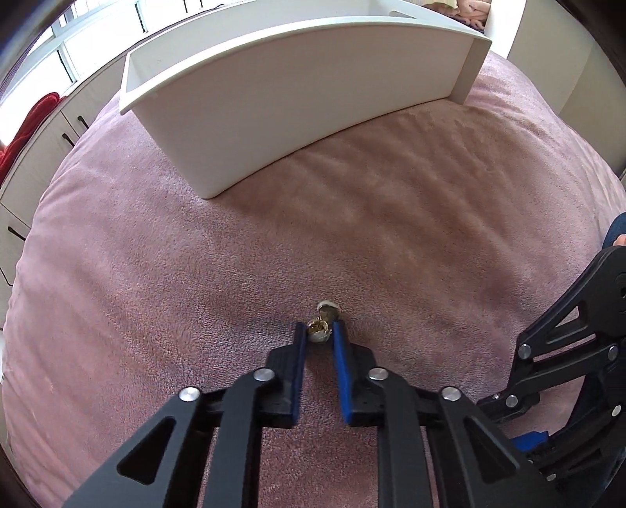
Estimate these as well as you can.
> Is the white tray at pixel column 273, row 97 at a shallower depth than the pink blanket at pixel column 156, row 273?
Yes
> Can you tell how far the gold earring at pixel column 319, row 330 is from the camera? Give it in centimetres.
Somewhere near 11.7 cm.
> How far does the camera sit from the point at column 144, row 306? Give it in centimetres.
That's 12.0 cm.
